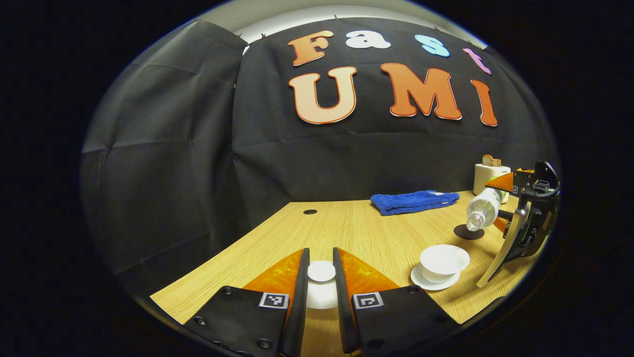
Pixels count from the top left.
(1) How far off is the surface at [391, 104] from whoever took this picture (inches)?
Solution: About 22.2 inches from the camera.
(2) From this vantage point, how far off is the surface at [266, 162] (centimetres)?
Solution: Somewhere near 72.2 centimetres.
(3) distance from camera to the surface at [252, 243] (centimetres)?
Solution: Depth: 36.8 centimetres.
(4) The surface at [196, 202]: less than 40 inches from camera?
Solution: Yes.
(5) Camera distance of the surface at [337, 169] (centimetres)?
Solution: Looks like 70.5 centimetres.
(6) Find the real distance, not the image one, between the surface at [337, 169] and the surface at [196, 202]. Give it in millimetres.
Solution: Best guess: 588 millimetres.
